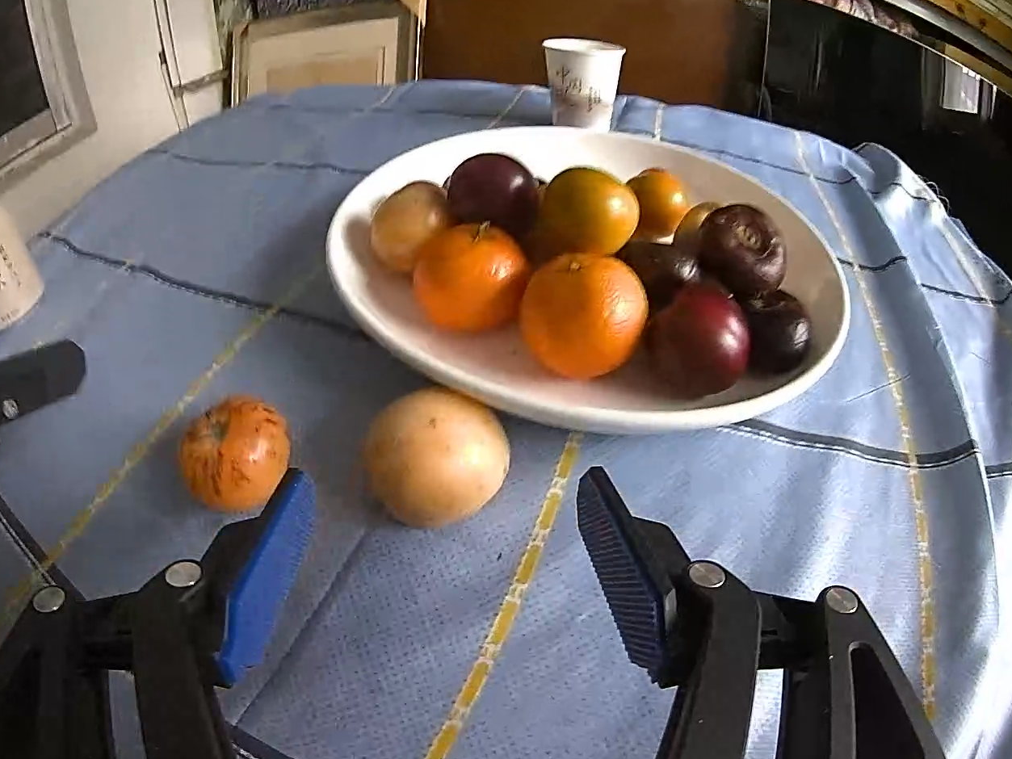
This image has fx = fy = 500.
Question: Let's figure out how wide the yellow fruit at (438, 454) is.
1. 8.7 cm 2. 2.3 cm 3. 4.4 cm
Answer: 3.

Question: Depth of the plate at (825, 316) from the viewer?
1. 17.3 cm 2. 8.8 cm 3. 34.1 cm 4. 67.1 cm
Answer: 1.

